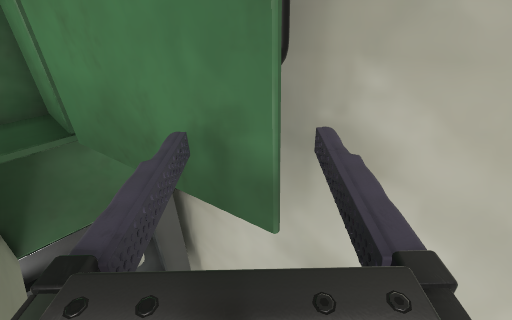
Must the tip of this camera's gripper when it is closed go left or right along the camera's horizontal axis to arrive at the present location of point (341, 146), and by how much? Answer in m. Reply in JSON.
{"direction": "right", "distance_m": 0.048}

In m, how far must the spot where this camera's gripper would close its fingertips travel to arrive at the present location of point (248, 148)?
0.010

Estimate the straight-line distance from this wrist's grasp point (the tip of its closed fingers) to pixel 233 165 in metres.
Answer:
0.033

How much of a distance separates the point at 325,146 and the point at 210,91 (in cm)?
8.5

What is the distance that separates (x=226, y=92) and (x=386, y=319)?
0.144 metres

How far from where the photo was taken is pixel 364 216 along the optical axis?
9.1 centimetres

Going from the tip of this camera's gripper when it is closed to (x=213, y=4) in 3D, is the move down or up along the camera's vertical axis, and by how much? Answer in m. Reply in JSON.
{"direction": "up", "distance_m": 0.074}

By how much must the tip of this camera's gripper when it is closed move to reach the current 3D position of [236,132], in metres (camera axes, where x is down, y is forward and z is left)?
(-0.007, 0.009, 0.010)

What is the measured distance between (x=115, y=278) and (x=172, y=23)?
15.9 centimetres

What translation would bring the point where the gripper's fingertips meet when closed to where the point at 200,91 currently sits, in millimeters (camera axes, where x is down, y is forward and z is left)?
(-35, 12, 35)

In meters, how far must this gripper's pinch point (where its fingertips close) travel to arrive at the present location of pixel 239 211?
0.071

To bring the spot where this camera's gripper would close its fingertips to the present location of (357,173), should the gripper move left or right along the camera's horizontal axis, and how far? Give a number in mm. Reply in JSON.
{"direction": "right", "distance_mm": 47}

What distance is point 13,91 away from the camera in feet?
1.346

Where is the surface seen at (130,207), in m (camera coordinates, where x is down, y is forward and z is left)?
(0.018, 0.100, 0.048)

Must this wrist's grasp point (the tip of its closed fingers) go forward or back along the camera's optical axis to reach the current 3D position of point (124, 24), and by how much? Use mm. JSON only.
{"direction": "forward", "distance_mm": 28}

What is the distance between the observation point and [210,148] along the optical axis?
0.200 m

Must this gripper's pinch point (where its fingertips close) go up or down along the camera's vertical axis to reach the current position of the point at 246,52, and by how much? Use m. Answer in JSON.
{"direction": "up", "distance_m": 0.048}

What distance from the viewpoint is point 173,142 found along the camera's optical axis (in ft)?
0.492

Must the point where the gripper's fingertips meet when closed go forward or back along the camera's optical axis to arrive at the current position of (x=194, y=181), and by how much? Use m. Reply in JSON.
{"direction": "forward", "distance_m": 0.065}

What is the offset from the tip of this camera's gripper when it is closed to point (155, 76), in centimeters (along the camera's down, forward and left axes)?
(-5.2, 3.3, 7.5)
